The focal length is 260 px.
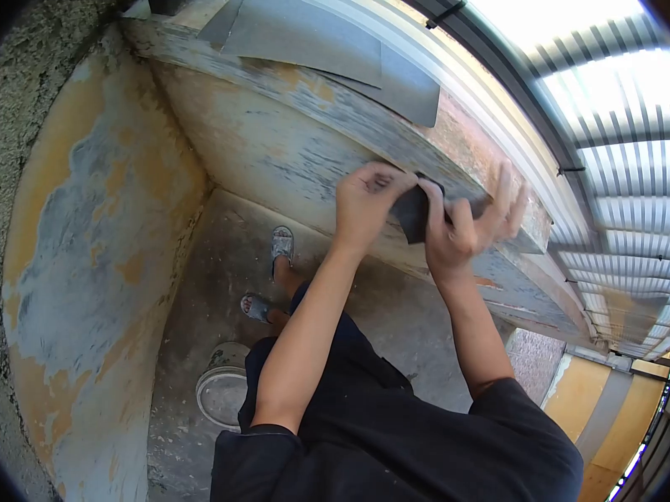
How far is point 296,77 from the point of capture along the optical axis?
194 millimetres

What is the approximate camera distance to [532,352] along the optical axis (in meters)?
2.63

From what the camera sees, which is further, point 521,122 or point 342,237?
point 342,237

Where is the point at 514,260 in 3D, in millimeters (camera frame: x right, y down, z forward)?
(407, 22, 482)

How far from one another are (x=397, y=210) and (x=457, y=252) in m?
0.15

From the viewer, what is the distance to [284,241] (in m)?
1.24

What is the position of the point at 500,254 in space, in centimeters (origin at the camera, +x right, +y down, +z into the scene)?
(35.2, 0.7, 46.8)

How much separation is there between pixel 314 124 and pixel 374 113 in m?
0.11

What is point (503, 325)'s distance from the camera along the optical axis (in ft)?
6.89

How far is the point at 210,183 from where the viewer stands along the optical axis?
1002 millimetres

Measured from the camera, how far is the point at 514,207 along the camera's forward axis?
8.91 inches

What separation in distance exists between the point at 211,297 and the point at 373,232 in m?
1.14

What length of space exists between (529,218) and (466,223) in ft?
0.46

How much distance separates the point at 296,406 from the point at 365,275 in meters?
1.26

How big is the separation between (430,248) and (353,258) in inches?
3.92

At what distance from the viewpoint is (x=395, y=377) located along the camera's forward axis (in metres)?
0.49

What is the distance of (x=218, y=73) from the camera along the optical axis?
20.5 centimetres

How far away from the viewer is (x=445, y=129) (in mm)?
227

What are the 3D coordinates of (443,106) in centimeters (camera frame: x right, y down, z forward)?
(11.5, -15.3, 22.5)
